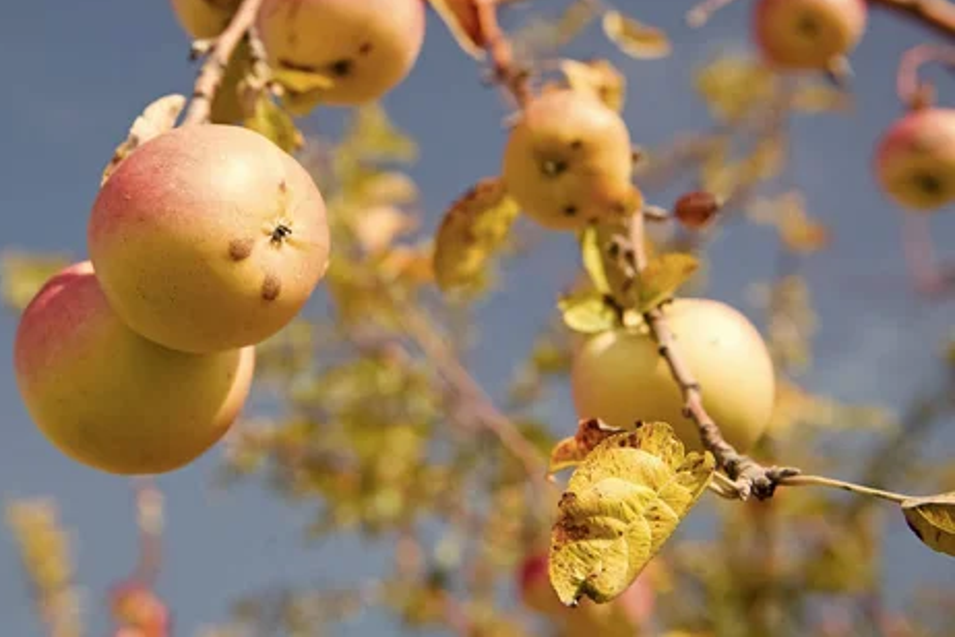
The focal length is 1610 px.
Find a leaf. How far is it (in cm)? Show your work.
Pixel: (623, 509)
Edge pixels: (559, 596), (679, 439)
Size in the image = √((679 - 559)² + (596 - 439)²) = 198 px
True size ≈ 5.4 cm
Distance = focal length × true size / size in the image = 1610 × 5.4 / 198 = 43.9 cm
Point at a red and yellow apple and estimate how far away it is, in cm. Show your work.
Pixel: (120, 383)
Edge pixels: (17, 329), (222, 435)
Size in the image = √((222 - 17)² + (435 - 329)²) = 231 px
True size ≈ 7.2 cm
Distance = focal length × true size / size in the image = 1610 × 7.2 / 231 = 50.2 cm
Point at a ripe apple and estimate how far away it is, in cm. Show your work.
Pixel: (209, 238)
Edge pixels: (89, 251), (327, 226)
Size in the image = √((327 - 89)² + (251 - 226)²) = 239 px
True size ≈ 6.9 cm
Distance = focal length × true size / size in the image = 1610 × 6.9 / 239 = 46.5 cm
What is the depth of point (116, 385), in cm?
49.8
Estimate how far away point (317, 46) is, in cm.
60.4
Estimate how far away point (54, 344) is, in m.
0.50
